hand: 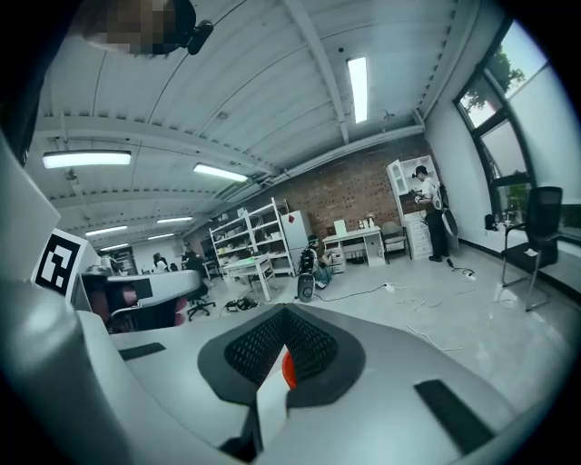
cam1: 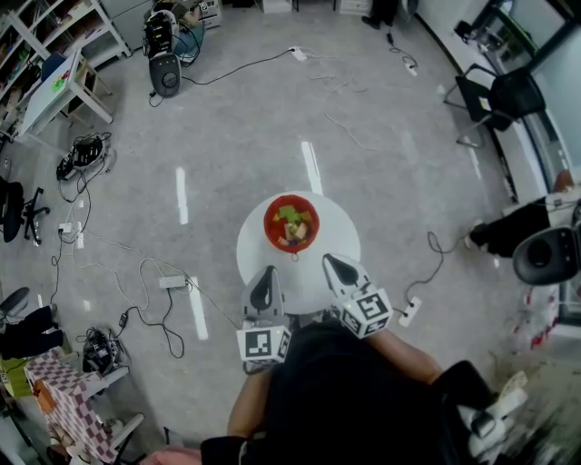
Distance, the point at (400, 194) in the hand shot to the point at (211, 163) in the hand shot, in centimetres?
376

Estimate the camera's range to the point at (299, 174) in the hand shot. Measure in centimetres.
333

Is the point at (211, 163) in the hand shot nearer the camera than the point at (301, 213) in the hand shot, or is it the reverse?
point at (211, 163) in the hand shot

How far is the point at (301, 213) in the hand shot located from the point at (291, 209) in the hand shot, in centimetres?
67

